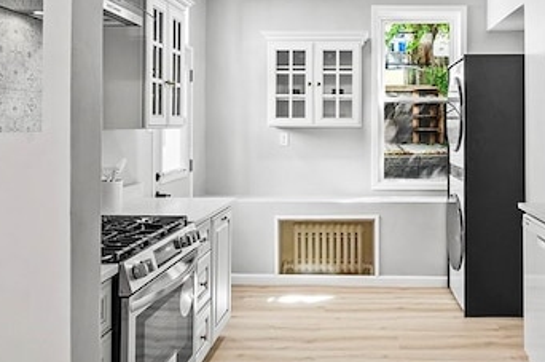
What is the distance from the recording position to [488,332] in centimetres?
423

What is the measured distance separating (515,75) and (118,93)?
2677 mm

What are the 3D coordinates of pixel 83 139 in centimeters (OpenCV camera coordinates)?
(-45, -10, 164)

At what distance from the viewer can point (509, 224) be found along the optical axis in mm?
4469

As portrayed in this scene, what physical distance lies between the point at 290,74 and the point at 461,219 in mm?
2079

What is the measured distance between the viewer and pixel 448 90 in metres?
5.33

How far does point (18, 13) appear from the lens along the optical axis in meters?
2.97

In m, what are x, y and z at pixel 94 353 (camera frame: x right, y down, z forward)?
(-0.43, 0.42, 1.72)

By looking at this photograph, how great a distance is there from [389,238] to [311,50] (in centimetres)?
179

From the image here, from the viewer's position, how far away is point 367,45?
5.81 meters

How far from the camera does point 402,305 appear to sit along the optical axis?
497cm

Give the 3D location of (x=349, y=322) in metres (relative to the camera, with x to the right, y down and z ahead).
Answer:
(0.55, 0.99, 4.60)

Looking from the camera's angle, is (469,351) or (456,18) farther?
(456,18)

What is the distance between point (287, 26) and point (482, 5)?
1798 millimetres

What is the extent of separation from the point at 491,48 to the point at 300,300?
2.82m

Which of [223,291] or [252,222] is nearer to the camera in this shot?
[223,291]

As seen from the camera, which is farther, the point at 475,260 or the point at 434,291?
the point at 434,291

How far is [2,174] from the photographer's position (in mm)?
1607

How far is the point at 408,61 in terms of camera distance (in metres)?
5.81

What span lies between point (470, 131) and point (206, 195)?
2.67 m

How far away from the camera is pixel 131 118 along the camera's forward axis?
141 inches
